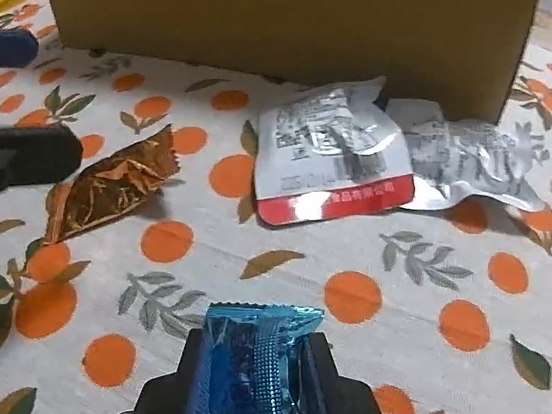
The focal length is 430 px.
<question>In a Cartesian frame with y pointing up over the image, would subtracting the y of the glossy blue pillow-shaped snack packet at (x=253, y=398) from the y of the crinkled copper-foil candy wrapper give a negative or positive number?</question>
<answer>positive</answer>
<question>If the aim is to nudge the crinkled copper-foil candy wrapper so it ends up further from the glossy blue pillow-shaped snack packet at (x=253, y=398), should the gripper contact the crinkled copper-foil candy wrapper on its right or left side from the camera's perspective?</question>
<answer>right</answer>
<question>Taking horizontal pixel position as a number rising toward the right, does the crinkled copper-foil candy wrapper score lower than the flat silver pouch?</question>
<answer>yes</answer>
